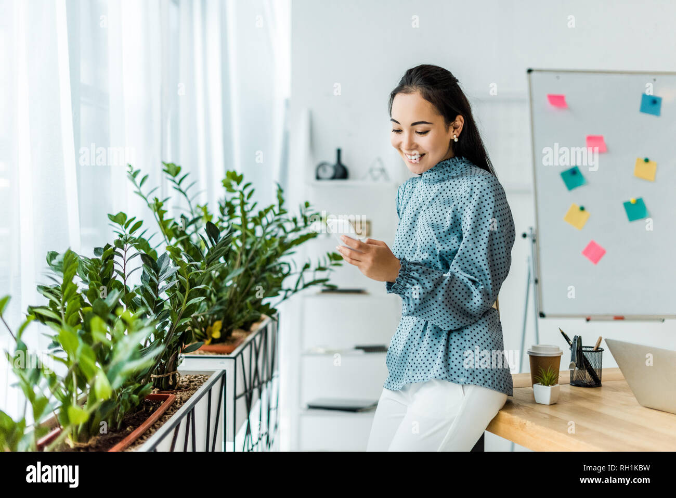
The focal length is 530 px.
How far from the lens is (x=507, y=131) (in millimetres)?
2674

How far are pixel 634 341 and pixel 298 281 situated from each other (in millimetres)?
1676

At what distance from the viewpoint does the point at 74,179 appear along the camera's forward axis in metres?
1.27

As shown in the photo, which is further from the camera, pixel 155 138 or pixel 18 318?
pixel 155 138

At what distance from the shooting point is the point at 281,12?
3.62 meters

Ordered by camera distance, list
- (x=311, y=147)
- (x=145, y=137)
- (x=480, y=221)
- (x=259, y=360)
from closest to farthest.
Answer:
(x=480, y=221) → (x=145, y=137) → (x=259, y=360) → (x=311, y=147)

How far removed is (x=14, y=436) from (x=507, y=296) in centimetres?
234

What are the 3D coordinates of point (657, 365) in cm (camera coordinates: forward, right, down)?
(104, 63, 23)

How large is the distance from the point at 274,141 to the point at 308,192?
102 cm

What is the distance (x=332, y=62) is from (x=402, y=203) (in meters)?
1.63

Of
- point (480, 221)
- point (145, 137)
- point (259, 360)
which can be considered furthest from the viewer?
point (259, 360)

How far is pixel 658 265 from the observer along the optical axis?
227 cm

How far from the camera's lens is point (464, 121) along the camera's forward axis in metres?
1.19

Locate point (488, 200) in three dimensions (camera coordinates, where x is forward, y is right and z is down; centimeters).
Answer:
(107, 31, -10)

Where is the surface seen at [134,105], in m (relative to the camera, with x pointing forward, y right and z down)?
(1.72, -0.66, -0.47)

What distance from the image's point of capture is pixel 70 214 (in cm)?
127

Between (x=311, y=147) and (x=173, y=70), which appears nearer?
(x=173, y=70)

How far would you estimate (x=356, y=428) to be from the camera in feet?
8.88

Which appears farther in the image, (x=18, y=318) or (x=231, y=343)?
(x=231, y=343)

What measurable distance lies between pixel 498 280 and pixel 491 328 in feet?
0.35

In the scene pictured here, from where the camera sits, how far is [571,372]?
1354 mm

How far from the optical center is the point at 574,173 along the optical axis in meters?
2.31
